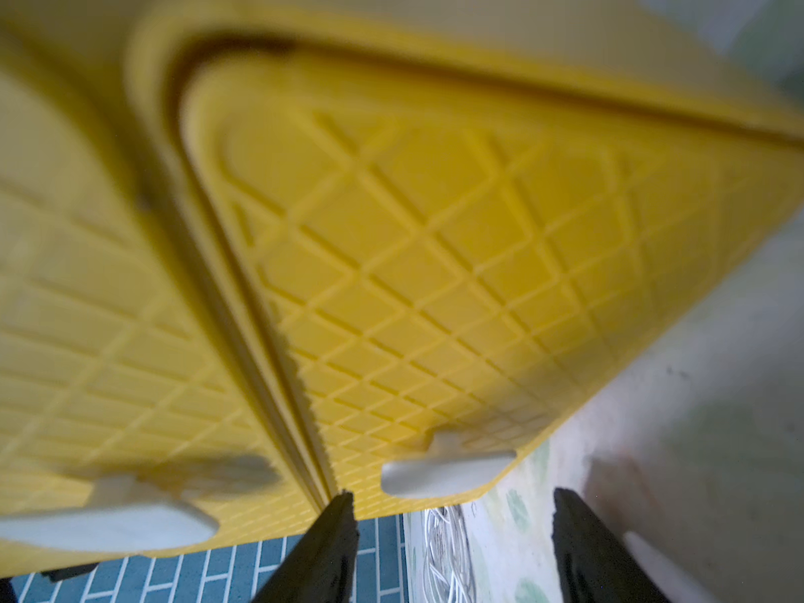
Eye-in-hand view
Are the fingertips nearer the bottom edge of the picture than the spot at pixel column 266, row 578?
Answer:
no
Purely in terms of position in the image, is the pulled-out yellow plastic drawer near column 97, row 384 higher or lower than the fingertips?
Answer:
higher
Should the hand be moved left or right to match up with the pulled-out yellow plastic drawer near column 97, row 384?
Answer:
left
